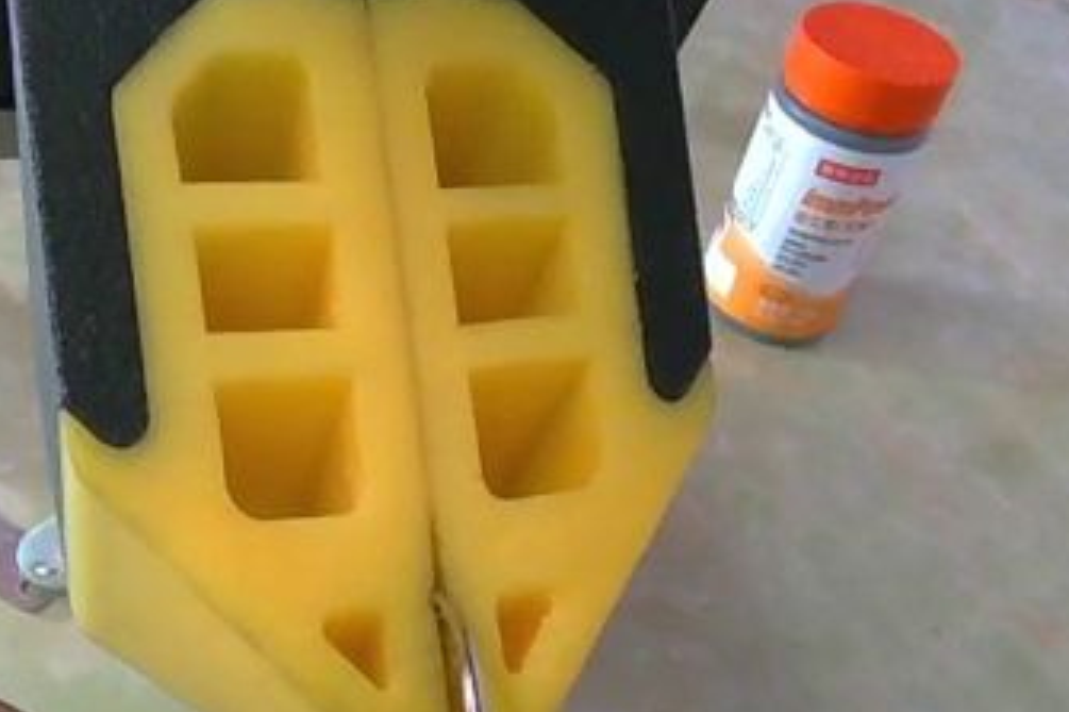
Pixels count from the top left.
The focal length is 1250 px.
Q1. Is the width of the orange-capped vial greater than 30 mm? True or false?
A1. True

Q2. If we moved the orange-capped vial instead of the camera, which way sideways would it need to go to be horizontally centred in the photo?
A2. left

